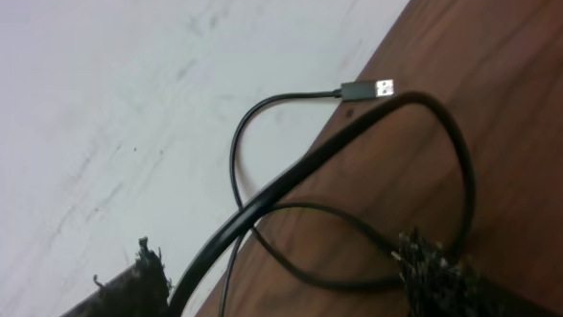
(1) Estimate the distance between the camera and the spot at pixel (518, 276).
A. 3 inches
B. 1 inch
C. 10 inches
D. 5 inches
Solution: D
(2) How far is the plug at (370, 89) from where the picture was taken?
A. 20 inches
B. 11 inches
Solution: B
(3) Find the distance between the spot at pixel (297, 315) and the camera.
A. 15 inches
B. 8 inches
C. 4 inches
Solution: B
